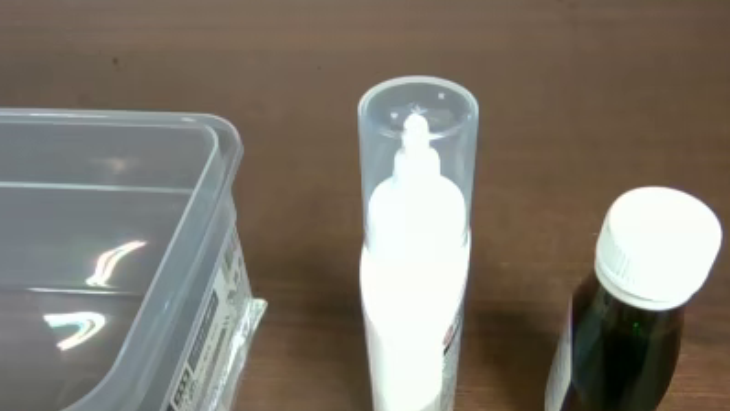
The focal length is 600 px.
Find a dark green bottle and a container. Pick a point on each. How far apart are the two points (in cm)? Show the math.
Dark green bottle: at (659, 239), depth ≈ 15.5 cm
Container: at (415, 111), depth ≈ 14.9 cm
Offset across the image ≈ 7.1 cm
Depth offset = 15.5 − 14.9 = 0.6 cm
Straight-line distance = √(offset across the image² + depth offset²) = √(7.1² + 0.6²) = 7.1 cm
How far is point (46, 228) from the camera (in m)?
0.281
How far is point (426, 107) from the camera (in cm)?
15.0
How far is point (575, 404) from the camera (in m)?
0.197
